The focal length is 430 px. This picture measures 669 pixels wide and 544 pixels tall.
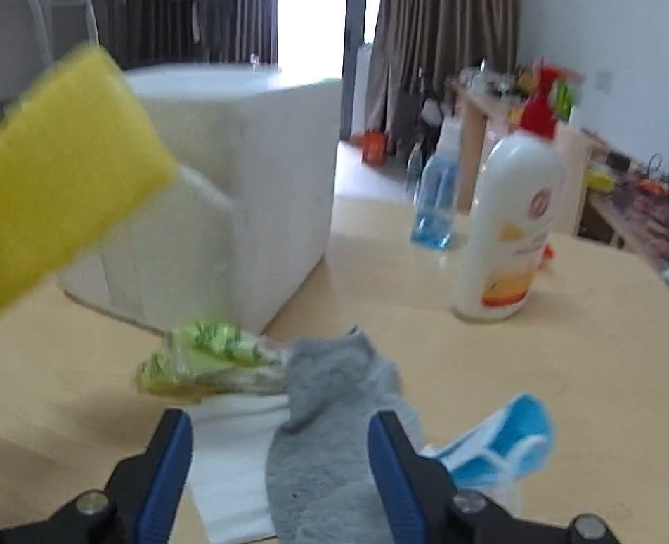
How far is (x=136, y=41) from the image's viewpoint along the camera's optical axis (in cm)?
321.8

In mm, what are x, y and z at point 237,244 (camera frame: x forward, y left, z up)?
(223, 51, 15)

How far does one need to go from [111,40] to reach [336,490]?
4.106 m

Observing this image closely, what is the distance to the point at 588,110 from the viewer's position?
5.773ft

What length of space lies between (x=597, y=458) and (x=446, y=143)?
287mm

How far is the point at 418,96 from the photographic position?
3000 millimetres

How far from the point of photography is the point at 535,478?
0.656ft

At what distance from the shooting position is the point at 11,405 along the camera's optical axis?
7.68 inches

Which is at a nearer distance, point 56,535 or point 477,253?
point 56,535

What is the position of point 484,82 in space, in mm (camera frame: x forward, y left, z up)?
(2354, -942, 1163)

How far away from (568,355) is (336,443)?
0.214 m

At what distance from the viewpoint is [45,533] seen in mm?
54

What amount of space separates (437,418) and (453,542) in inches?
6.82

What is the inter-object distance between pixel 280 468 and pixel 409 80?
344.5 centimetres

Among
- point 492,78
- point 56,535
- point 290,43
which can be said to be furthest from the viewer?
point 290,43

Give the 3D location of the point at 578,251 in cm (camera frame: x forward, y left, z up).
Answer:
(46.8, -30.1, 3.0)

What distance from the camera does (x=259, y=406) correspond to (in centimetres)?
22.2

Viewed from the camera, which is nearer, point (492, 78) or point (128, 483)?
point (128, 483)

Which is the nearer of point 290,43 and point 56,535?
point 56,535

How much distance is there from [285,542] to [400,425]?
0.096 meters

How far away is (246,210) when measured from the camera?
0.224 m

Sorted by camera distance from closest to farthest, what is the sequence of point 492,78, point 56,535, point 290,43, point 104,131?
point 56,535 < point 104,131 < point 492,78 < point 290,43

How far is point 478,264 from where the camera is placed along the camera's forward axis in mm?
296
